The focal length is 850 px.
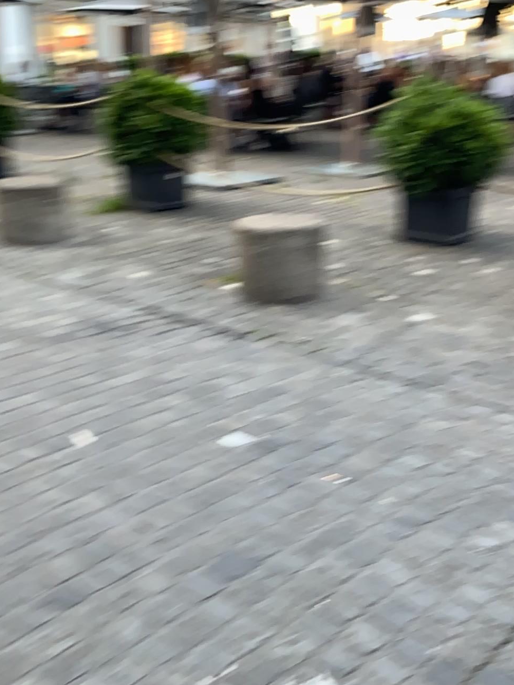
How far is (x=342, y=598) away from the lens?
2.08 metres

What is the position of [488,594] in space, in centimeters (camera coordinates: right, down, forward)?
(56, 61, 208)

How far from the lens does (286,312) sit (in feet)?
14.4

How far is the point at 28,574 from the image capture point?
2.20 meters

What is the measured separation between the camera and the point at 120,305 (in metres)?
4.61

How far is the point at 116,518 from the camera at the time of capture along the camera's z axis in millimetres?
2440

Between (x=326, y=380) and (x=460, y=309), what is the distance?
3.53 ft

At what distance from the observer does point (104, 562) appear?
2.24 m

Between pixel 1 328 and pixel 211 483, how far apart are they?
1.88 metres

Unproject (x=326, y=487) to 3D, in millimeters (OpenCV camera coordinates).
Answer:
(212, 441, 2619)

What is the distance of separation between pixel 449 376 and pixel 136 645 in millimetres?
2026

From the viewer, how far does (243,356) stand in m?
3.84

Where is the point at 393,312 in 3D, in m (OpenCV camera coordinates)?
(0.69, -0.15, 4.27)

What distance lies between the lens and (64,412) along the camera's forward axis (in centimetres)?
318

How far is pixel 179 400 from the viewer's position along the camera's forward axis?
10.9 feet
